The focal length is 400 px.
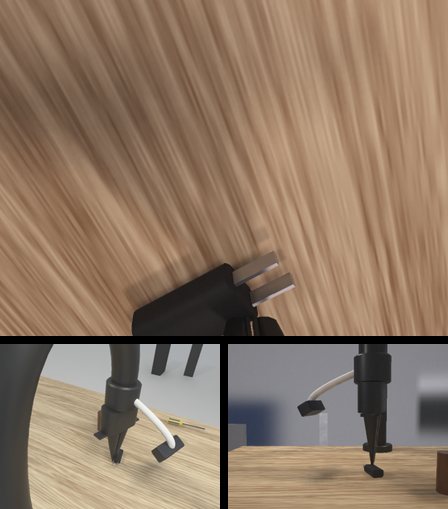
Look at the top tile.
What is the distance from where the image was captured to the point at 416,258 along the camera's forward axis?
161 mm

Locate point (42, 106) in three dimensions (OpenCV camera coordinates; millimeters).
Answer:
(-55, -19, 118)

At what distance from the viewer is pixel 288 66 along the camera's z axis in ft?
0.390

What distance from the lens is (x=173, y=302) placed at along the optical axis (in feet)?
0.485

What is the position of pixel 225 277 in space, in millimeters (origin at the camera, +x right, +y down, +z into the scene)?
(0, 39, 143)

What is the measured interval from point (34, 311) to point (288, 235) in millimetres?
107

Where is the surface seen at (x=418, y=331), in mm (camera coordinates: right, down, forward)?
(86, 73, 182)

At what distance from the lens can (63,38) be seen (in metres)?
0.109

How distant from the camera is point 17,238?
0.140 metres

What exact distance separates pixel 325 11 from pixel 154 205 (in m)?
0.082

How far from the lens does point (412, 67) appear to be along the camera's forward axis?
0.123 meters

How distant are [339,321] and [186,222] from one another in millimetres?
85

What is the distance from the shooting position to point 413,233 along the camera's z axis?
6.08 inches

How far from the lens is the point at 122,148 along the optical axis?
127 mm

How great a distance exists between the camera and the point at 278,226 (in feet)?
0.483
